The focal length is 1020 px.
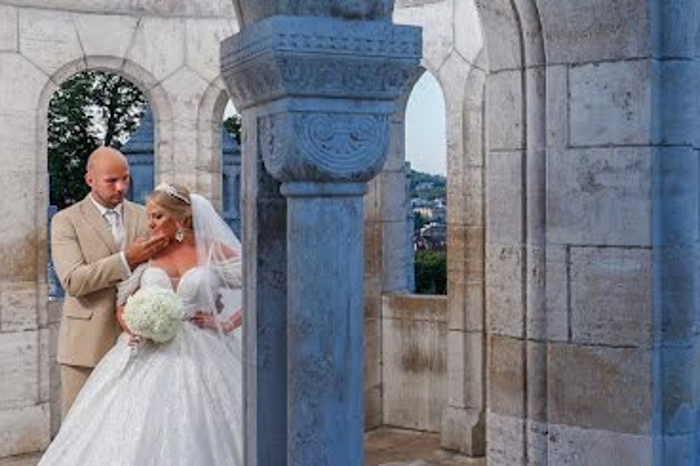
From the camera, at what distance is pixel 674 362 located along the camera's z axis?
13.0 ft

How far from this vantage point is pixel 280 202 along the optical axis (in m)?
3.43

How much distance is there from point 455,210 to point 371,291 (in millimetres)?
1059

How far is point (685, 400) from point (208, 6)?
539 cm

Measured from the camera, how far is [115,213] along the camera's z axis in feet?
19.1

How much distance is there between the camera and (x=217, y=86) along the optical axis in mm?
8236

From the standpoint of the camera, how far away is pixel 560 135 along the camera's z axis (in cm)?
419

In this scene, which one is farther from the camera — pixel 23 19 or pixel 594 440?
pixel 23 19

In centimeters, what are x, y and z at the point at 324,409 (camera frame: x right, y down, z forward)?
(-7, 53, 314)

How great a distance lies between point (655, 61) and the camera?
3901 millimetres

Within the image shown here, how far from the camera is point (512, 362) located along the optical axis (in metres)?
4.37

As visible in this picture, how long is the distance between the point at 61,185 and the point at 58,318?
12638mm

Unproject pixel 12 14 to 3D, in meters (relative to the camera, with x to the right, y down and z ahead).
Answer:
(-2.38, -1.58, 7.70)

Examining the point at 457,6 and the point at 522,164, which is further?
the point at 457,6

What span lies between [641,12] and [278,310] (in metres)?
1.83

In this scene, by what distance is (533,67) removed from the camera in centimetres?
427

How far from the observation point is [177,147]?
8.24m

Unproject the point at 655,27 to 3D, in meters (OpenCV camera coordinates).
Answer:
(1.21, -0.82, 3.90)

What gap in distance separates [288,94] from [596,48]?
1605 millimetres

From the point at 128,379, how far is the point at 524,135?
209 cm

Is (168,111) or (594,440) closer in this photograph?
(594,440)
